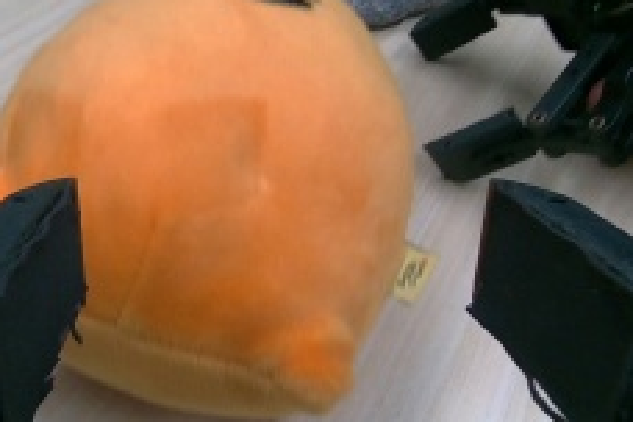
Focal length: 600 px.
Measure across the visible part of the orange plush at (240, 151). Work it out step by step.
Real size: about 13.0 cm
Endpoints: (85, 374), (344, 3)
Apparent size = sqrt((344 - 85)^2 + (374 - 3)^2) = 452 px
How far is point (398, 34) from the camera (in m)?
0.354
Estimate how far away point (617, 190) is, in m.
0.280
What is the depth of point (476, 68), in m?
0.338
